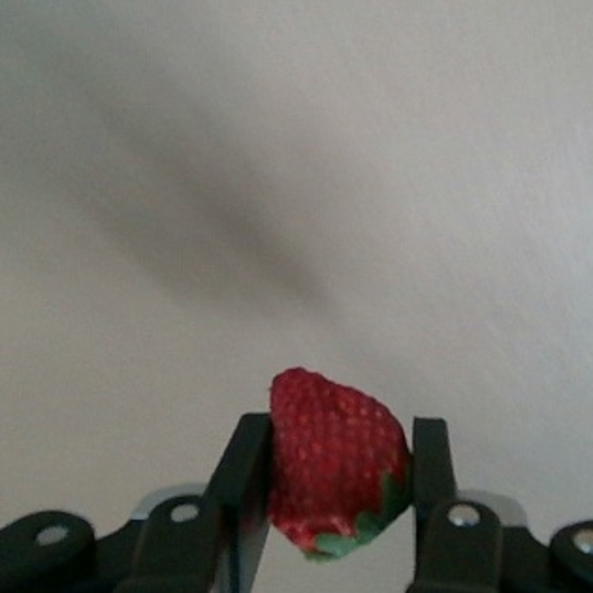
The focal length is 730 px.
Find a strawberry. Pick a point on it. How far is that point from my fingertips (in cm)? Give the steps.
Where the fingertips would meet: pixel (342, 487), depth ≈ 16.4 cm
Strawberry: pixel (341, 458), depth ≈ 13.7 cm
Ahead = object depth - fingertip depth = 13.7 - 16.4 = -2.7 cm
Right of the fingertips ≈ 0.2 cm
Down from the fingertips ≈ -1.6 cm
Total distance = √(ahead² + right² + down²) = √((-2.7)² + 0.2² + (-1.6)²) = 3.1 cm
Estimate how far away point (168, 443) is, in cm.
23.5
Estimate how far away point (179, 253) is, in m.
0.223
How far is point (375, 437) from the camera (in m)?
0.142
